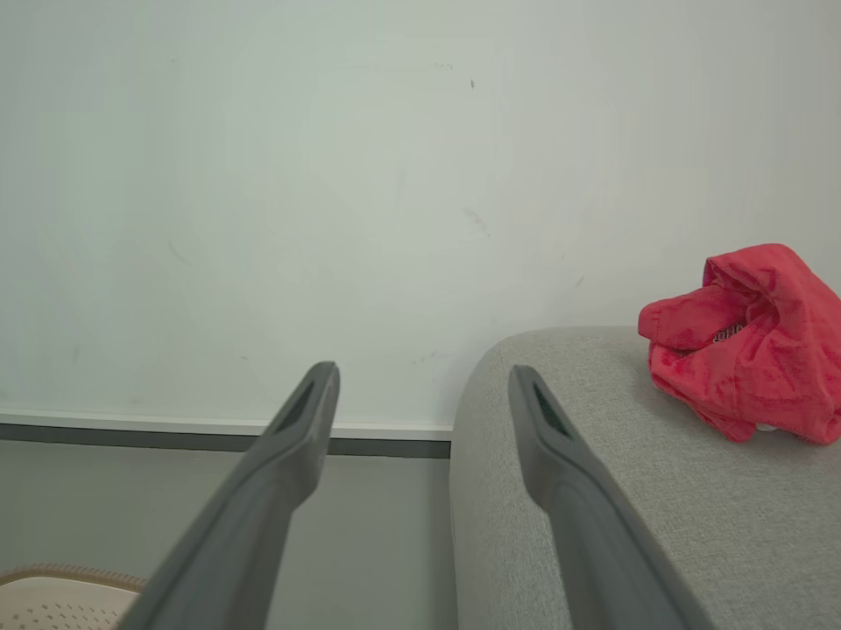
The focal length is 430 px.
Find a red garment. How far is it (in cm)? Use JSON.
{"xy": [794, 373], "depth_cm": 25.9}
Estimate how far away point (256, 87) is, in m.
0.522
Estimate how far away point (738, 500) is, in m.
0.262
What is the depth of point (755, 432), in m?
0.306
